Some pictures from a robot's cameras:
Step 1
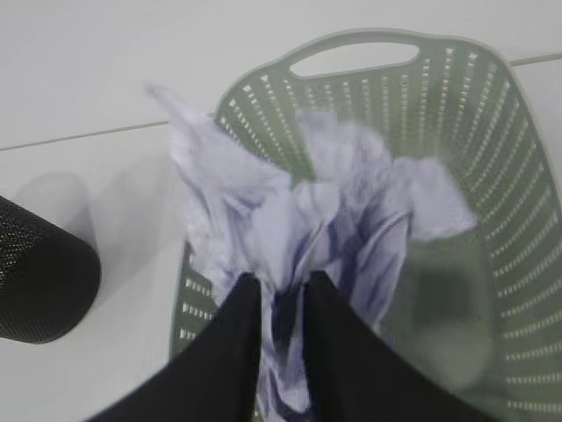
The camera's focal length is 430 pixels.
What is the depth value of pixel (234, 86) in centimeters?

I'd say 23.4cm.

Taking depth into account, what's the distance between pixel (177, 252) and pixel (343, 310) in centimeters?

Somewhere around 23.1cm.

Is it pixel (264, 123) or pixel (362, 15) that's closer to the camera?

Pixel (264, 123), by the look of it.

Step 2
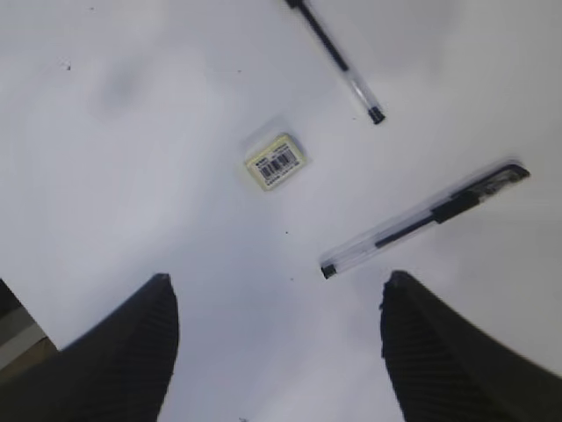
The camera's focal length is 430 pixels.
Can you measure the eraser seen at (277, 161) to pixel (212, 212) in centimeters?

About 5.3cm.

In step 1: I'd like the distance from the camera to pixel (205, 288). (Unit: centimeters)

About 20.8cm.

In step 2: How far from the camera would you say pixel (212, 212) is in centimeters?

About 26.9cm.

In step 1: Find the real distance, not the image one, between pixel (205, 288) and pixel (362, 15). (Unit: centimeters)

26.5cm or so.

